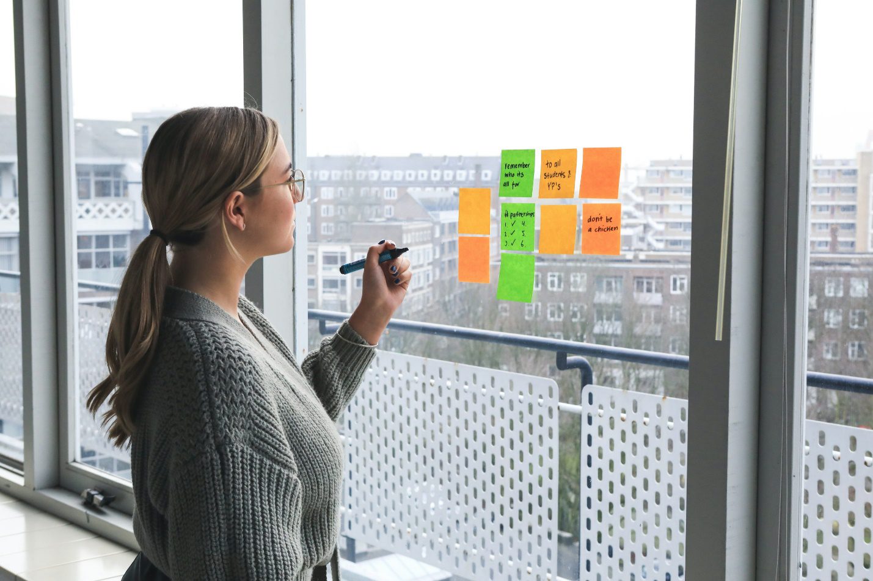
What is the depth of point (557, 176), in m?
1.52
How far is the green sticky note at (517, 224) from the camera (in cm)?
158.5
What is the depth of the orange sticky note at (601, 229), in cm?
146.3
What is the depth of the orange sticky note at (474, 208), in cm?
167.1
